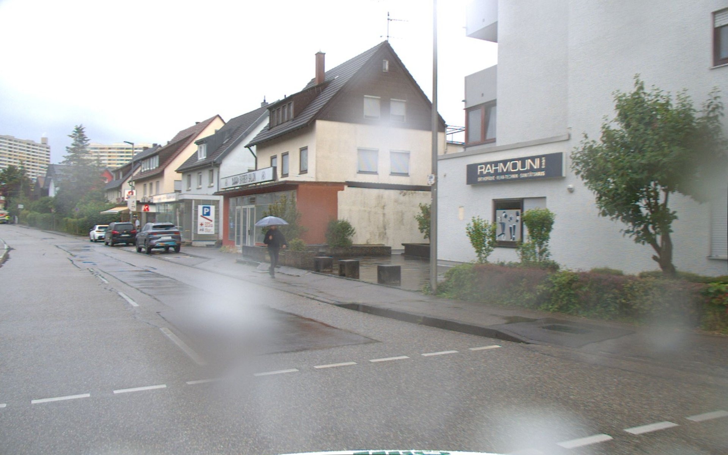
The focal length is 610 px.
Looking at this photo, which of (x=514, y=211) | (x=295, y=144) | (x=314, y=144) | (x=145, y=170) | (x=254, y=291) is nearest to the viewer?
(x=254, y=291)

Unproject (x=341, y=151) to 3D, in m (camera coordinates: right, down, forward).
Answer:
(-1.42, -3.45, 30.84)

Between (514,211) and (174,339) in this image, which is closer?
(174,339)

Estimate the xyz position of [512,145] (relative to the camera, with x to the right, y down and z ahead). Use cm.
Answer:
(411, -217, 1772)

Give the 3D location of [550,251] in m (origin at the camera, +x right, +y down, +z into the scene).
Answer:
(4.08, 0.59, 13.86)

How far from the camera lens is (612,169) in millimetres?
9791

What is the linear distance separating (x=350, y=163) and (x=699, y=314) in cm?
2356

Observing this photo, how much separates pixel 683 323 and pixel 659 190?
10.9 feet

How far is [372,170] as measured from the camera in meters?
31.6

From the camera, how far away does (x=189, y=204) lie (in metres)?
49.0

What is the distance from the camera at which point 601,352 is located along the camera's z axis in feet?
24.2

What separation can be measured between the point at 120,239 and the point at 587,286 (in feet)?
138

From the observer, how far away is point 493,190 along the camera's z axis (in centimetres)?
1841

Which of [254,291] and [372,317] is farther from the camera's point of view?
[254,291]

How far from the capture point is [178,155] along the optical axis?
5999cm

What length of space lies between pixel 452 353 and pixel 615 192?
5.21 metres

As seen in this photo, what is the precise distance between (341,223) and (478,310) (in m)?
17.2

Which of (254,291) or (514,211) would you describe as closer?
(254,291)

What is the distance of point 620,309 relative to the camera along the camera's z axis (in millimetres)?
9431

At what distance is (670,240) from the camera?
1324cm

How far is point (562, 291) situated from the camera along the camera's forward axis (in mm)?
10233

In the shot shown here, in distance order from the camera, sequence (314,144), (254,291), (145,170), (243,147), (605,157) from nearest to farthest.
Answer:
(605,157) < (254,291) < (314,144) < (243,147) < (145,170)

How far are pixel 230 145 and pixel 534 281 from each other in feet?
128
